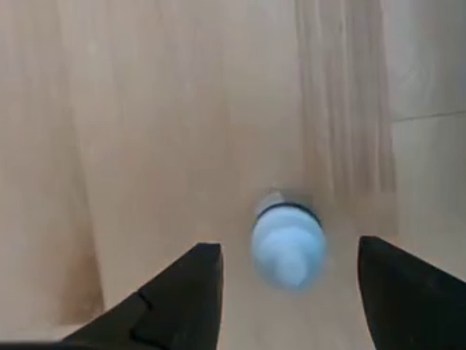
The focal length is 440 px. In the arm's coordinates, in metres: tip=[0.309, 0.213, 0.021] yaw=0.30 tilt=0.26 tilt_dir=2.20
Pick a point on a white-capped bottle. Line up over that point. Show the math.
White-capped bottle: at (288, 244)
Going straight down, the gripper lands at: (291, 249)
Offset right in the image ≈ -0.001 m
Offset up in the image ≈ 0.001 m
Image right, in the arm's axes = (cos(yaw), sin(yaw)) = (cos(0.30), sin(0.30)) = (0.955, 0.296)
Image up, in the arm's axes = (-sin(yaw), cos(yaw)) = (-0.296, 0.955)
Move = offset right · image right + offset up · image up = -0.001 · (0.955, 0.296) + 0.001 · (-0.296, 0.955) = (-0.001, 0.001) m
Target = tip + move = (0.309, 0.213) + (-0.001, 0.001) = (0.308, 0.214) m
Length of the move = √((-0.001)² + 0.001²) = 0.001 m
Already lined up (within 0.02 m)? 0.001 < 0.02, so yes
